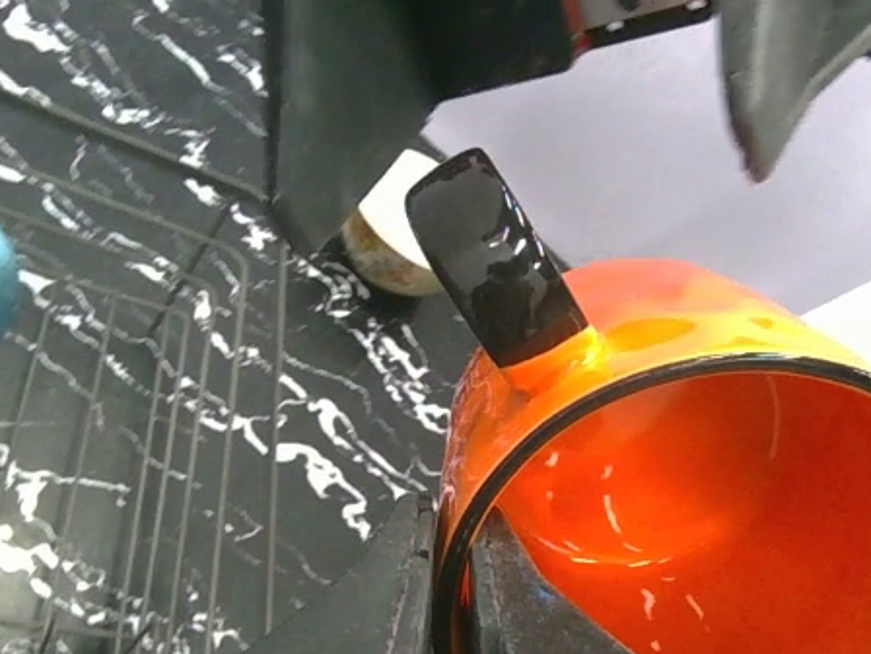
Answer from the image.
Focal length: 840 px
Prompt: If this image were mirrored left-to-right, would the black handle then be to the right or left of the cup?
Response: right

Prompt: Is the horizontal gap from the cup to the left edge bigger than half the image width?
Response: yes

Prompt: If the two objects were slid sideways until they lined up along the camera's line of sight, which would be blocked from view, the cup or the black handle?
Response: the cup

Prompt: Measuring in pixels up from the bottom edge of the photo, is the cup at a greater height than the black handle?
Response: no

